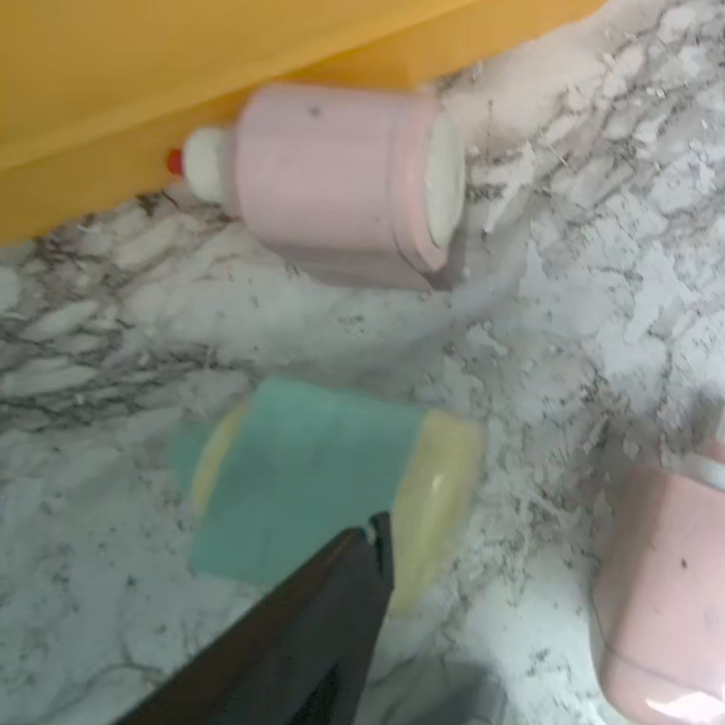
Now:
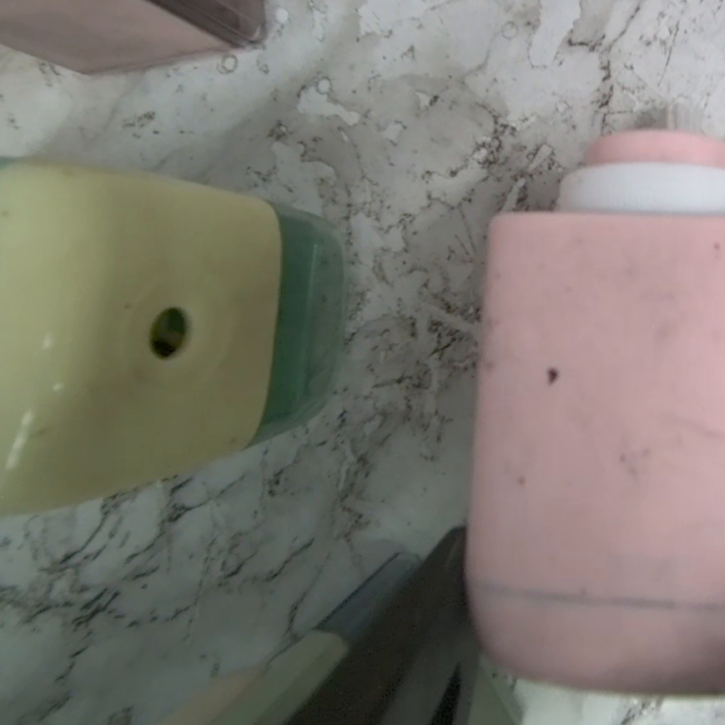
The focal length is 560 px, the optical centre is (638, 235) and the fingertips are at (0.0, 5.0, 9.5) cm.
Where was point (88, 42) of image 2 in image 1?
[358, 279]
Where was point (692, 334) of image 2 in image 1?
out of view
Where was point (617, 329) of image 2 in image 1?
[716, 552]
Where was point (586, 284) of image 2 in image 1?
[708, 524]
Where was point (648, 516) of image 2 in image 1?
[710, 649]
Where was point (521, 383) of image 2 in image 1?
[667, 563]
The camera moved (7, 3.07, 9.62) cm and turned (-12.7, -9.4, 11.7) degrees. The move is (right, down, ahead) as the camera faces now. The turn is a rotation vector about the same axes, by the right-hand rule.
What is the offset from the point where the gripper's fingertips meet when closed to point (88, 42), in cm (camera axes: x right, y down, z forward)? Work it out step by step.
Same point in image 1: (358, 279)
Lens distortion: small
With the camera's turn undone = (358, 279) rotated by (12.7, 9.4, -11.7) degrees = (467, 200)
Parallax in x = 467 - 88 = 379 px
Pixels from centre = 467 - 638 = -171 px
Depth = (focal length * move right - pixels from centre * move ahead) / parallax = (560 * 7 - (-171) * 9.62) / 379 = (3920 - (-1645.02)) / 379 = 5565.02 / 379 = 14.7 cm
Right of the camera ~ -14.5 cm
Down from the camera ~ -4.8 cm
From the fingertips = (right, down, depth) - fingertips = (-14.5, -4.8, 14.7) - (0.0, 5.0, 9.5) = (-14.5, -9.8, 5.2) cm
Would the fingertips close on that exact spot? no
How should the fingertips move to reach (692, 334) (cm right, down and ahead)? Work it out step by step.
Same point in image 1: out of view, so can't triangulate
Estimated depth ~ 7.6 cm
Right of the camera = (x - centre x) * depth / focal length = (692 - 638) * 7.6 / 560 = 0.7 cm
Down from the camera = (y - centre y) * depth / focal length = (334 - 235) * 7.6 / 560 = 1.3 cm
From the fingertips = (right, down, depth) - fingertips = (0.7, 1.3, 7.6) - (0.0, 5.0, 9.5) = (0.7, -3.7, -1.9) cm
Would the fingertips close on that exact spot? no
